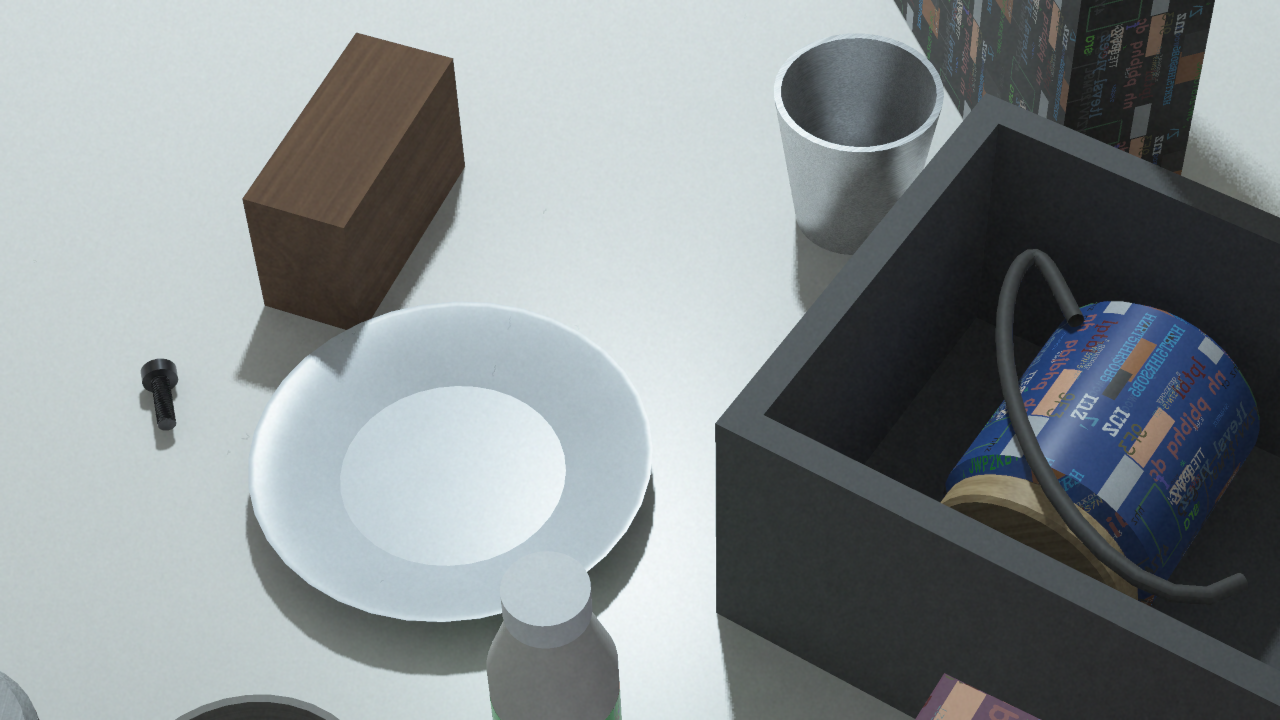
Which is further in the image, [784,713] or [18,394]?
[18,394]

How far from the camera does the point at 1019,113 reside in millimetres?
1018

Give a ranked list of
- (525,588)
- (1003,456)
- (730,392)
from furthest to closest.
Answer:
(730,392) → (1003,456) → (525,588)

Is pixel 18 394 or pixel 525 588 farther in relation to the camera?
pixel 18 394

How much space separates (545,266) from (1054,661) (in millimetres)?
334

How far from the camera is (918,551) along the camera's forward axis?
0.901 meters

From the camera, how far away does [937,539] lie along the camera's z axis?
88.9 cm

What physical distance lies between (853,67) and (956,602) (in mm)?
303

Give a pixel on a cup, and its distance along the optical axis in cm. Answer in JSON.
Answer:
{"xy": [854, 112], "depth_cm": 113.9}

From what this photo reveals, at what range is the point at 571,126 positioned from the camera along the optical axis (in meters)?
1.189

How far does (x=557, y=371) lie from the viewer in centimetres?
107.9

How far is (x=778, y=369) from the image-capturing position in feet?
3.072

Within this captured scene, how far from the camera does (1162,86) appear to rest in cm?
106.6

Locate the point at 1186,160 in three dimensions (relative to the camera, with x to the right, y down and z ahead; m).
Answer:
(0.248, -0.090, 1.165)

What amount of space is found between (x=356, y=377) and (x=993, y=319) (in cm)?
27.2

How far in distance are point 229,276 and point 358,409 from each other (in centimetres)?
10.4

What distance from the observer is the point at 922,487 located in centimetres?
104.6

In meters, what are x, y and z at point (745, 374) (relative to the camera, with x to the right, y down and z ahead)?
(0.045, 0.006, 1.091)
